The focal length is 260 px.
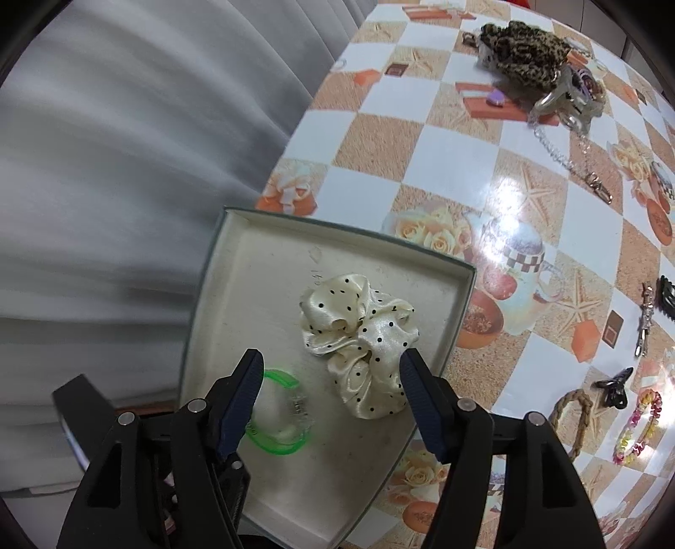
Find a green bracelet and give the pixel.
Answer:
(276,443)

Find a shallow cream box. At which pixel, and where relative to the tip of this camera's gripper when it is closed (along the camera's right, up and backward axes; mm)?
(236, 262), offset (-94, 61, -114)

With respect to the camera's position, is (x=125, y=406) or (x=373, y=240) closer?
(x=373, y=240)

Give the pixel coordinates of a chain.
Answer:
(565, 160)

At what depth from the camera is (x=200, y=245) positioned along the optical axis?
510 mm

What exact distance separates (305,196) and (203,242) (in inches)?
15.70

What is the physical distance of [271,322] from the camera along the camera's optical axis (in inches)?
8.52

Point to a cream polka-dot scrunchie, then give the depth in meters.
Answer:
(362, 338), 0.142 meters

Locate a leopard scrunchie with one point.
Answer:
[523,46]

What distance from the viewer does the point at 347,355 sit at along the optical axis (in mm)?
161

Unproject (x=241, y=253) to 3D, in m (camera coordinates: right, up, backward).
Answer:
(-0.087, 0.033, -0.241)

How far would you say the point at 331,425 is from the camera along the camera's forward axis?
0.184 m

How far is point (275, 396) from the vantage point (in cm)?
20.6

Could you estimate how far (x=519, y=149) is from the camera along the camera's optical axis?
0.476ft

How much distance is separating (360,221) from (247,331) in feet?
0.456

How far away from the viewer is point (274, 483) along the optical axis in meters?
0.199

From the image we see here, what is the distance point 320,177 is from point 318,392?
182mm

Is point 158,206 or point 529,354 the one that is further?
point 158,206

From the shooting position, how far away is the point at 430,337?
0.164 m

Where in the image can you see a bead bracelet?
(641, 427)

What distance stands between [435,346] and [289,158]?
214 mm

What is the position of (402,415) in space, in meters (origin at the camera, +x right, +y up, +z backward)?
(0.051, -0.092, -0.165)

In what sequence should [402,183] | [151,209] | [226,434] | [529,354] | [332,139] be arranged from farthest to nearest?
1. [151,209]
2. [332,139]
3. [402,183]
4. [529,354]
5. [226,434]
